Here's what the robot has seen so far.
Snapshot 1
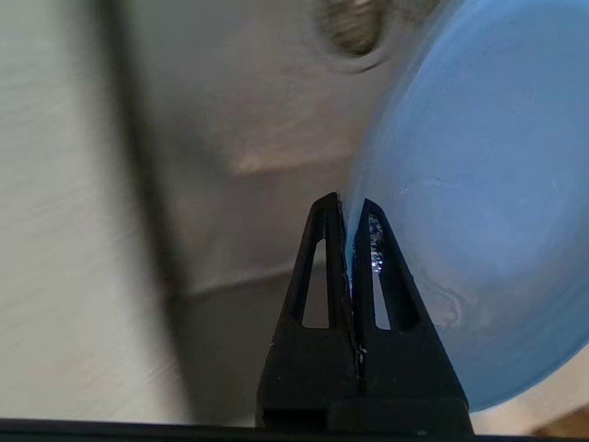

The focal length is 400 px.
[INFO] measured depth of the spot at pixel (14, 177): 20.4 centimeters
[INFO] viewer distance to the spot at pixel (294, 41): 41.6 centimeters
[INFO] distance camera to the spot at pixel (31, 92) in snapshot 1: 19.8 centimeters
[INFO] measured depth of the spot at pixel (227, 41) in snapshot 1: 39.4 centimeters
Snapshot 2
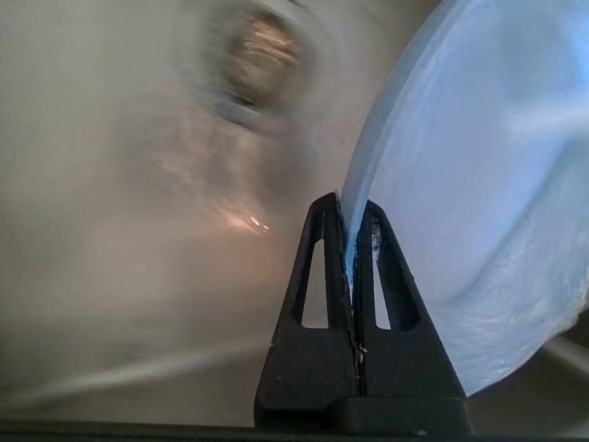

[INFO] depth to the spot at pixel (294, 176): 36.9 centimeters
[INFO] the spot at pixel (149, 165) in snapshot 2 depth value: 32.2 centimeters
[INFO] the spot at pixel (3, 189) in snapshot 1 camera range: 20.4 centimeters
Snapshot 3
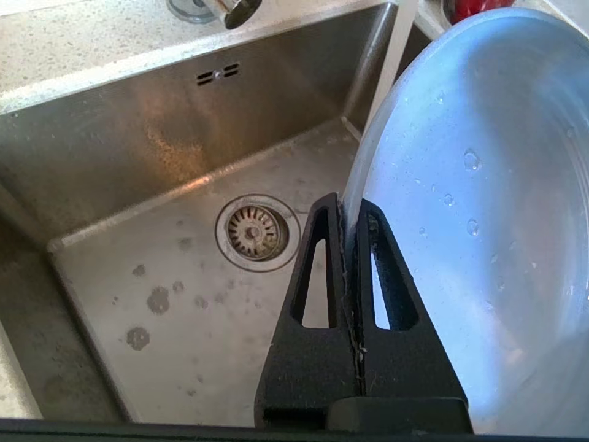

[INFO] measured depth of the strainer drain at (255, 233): 53.3 centimeters
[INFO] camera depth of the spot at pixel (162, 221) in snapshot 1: 40.1 centimeters
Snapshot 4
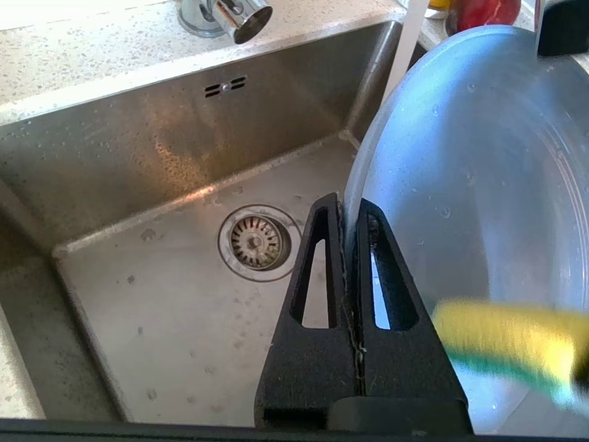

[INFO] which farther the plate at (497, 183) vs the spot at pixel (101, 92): the spot at pixel (101, 92)
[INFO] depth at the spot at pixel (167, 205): 52.0 centimeters
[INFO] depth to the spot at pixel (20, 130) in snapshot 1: 19.9 centimeters
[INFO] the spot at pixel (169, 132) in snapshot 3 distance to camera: 42.0 centimeters
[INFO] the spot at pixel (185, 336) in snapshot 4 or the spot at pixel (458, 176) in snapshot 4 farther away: the spot at pixel (185, 336) in snapshot 4
